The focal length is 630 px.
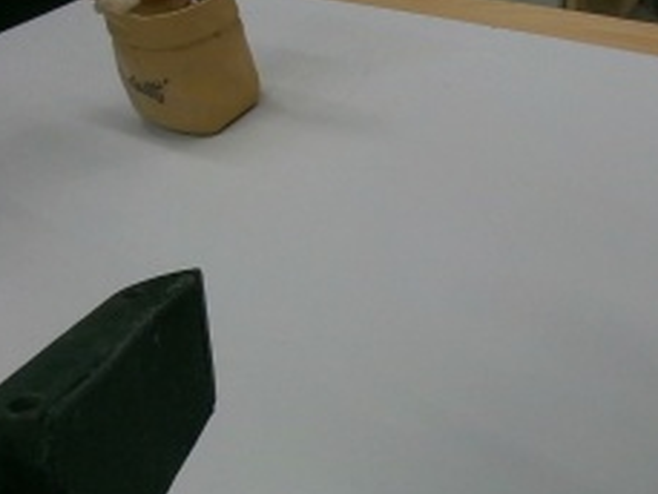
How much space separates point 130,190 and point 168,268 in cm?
7.9

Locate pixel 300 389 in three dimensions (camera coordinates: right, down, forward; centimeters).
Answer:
(-1.0, 5.5, 24.5)

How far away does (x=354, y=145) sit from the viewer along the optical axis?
0.368 m

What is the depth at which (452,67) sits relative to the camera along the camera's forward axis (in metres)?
0.418

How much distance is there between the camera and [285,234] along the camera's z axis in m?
0.318

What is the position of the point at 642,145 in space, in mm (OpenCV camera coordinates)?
(170, -56, 318)

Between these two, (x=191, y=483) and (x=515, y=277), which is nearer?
(x=191, y=483)

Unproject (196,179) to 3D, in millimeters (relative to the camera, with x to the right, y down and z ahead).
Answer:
(-72, -38, 370)

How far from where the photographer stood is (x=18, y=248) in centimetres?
35.0

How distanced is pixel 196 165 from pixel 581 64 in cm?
25.3

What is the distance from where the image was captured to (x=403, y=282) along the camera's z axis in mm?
277

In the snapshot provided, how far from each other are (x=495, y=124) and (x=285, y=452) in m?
0.226

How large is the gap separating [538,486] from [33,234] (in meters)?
0.288

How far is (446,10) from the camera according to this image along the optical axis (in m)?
0.539

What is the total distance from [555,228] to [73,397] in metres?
0.255

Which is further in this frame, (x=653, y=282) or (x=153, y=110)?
(x=153, y=110)

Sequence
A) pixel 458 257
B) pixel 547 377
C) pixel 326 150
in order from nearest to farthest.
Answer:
pixel 547 377 < pixel 458 257 < pixel 326 150

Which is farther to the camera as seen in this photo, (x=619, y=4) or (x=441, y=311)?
(x=619, y=4)

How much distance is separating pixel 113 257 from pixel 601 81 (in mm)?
300

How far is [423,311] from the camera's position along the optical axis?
0.261 meters

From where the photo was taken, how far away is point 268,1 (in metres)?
0.568

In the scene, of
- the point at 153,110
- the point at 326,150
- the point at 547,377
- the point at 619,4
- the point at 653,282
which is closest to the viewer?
the point at 547,377

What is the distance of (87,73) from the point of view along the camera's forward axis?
509mm
